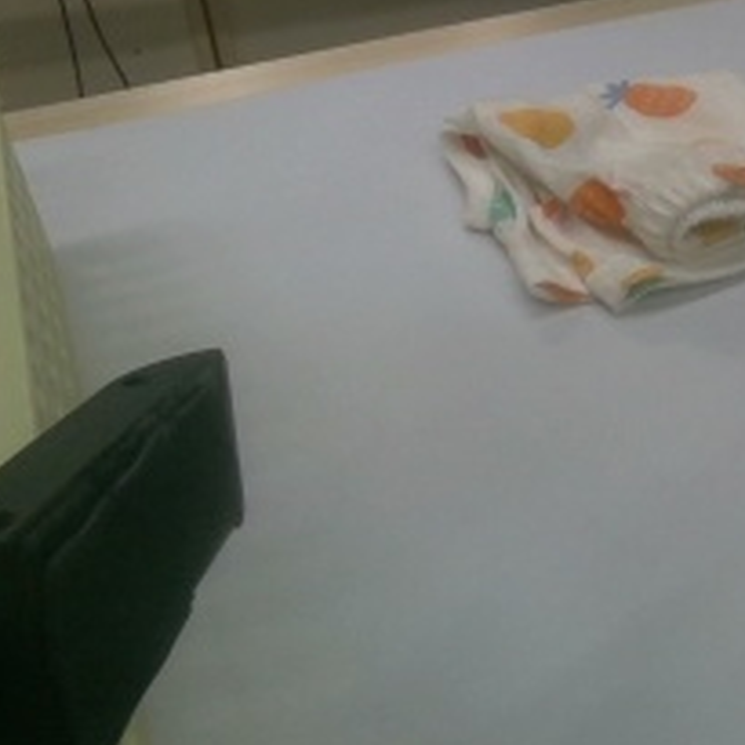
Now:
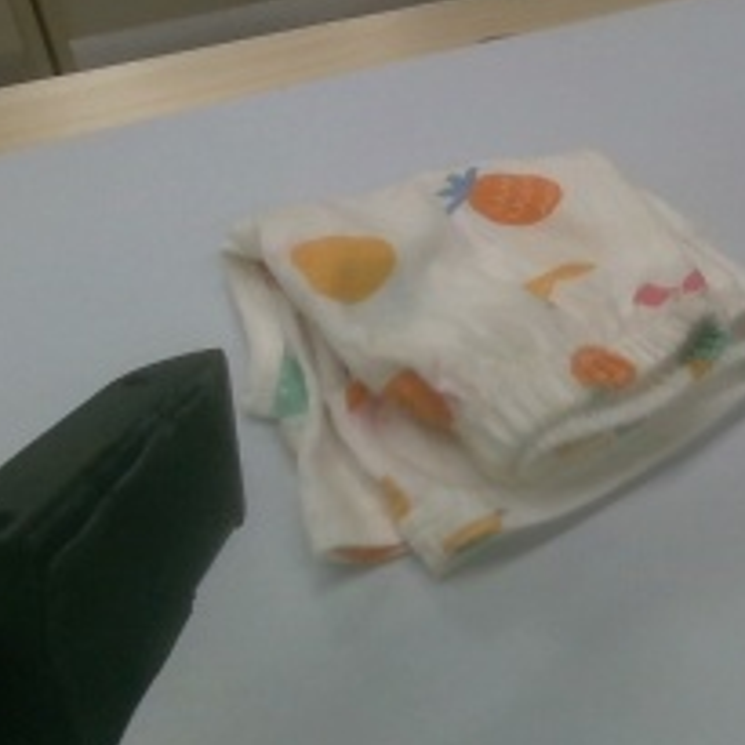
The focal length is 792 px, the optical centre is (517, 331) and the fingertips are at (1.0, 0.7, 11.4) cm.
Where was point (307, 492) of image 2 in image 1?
[520, 254]
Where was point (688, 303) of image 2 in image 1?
out of view
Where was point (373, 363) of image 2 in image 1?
[564, 176]
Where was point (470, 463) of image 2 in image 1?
[637, 247]
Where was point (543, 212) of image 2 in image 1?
[682, 108]
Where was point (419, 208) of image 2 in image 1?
[588, 104]
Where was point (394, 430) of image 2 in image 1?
[578, 232]
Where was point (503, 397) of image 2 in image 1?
[663, 187]
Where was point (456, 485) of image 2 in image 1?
[628, 254]
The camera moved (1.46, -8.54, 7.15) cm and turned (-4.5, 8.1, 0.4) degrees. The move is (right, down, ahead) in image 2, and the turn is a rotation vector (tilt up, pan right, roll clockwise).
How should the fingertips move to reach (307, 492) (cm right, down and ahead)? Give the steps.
In image 1: (520, 254)
Lens distortion: small
Corrected for the turn = (520, 254) rotated by (4.5, -8.1, -0.4) degrees = (406, 190)
Disparity in y = 190 − 492 = -302 px
Pixels from centre = 190 − 331 = -141 px
Depth = (focal length × move down − pixels from centre × move ahead) ÷ disparity = (792 × (-8.54) − (-141) × 7.15) ÷ (-302) = (-6763.68 − (-1008.15)) ÷ (-302) = -5755.53 ÷ (-302) = 19.1 cm
Right of the camera = (x − centre x) × depth ÷ focal length = (307 − 517) × 19.1 ÷ 792 = -5.1 cm
Down from the camera = (y − centre y) × depth ÷ focal length = (492 − 331) × 19.1 ÷ 792 = 3.9 cm
Offset = (right, down, depth) − fingertips = (-5.1, 3.9, 19.1) − (1.0, 0.7, 11.4) = (-6.1, 3.2, 7.7) cm
Between the fingers? no
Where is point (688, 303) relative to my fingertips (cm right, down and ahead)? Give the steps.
In image 1: out of view, so can't triangulate
Estimated depth ≈ 21.9 cm
Right of the camera = (x − centre x) × depth ÷ focal length = (688 − 517) × 21.9 ÷ 792 = 4.7 cm
Down from the camera = (y − centre y) × depth ÷ focal length = (303 − 331) × 21.9 ÷ 792 = -0.8 cm
Offset = (right, down, depth) − fingertips = (4.7, -0.8, 21.9) − (1.0, 0.7, 11.4) = (3.7, -1.5, 10.5) cm
Between the fingers? no
